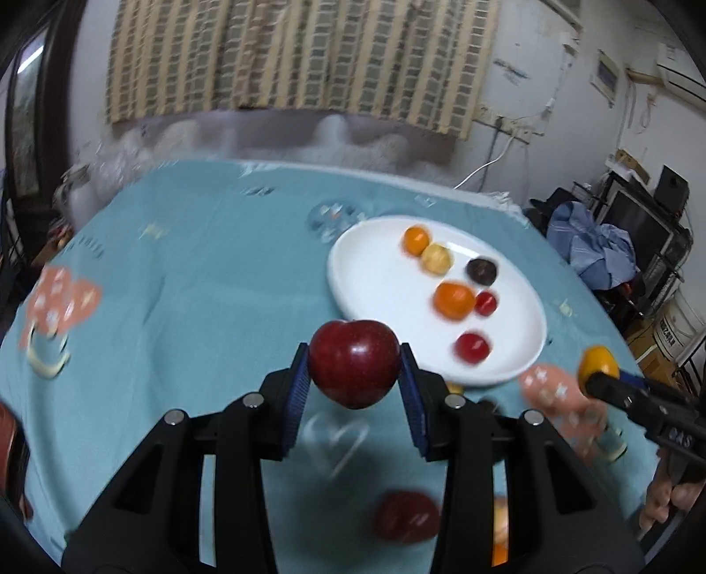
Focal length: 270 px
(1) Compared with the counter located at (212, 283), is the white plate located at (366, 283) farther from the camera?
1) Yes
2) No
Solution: 1
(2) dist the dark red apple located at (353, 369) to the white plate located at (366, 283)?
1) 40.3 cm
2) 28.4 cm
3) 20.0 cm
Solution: 3
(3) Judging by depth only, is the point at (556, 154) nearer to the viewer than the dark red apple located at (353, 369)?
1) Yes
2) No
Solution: 2
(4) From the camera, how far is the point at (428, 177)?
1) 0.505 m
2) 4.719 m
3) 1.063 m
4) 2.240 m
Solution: 3
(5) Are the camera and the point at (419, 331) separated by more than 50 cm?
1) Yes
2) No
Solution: 2
